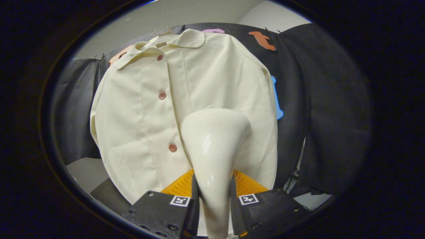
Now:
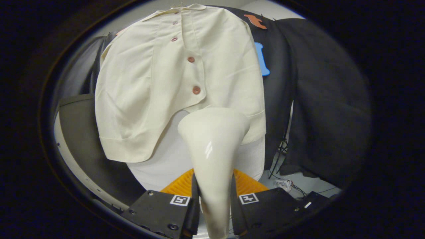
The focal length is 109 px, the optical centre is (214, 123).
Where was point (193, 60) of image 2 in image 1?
hidden
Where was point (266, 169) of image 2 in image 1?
hidden
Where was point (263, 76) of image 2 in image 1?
[278, 120]
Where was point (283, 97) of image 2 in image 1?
[296, 135]
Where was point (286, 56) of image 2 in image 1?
[299, 86]
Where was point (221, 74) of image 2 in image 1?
hidden
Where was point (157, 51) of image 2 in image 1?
[158, 158]
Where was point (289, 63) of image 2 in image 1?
[302, 94]
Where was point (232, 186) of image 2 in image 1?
on the gripper
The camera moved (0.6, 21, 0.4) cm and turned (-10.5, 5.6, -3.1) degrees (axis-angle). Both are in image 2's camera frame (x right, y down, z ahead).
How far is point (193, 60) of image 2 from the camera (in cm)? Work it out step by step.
Same point in image 1: hidden, so can't triangulate
Depth by eye ≈ 17.8 cm
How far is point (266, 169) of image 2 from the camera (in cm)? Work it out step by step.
Same point in image 1: hidden, so can't triangulate
Depth by eye ≈ 108.5 cm
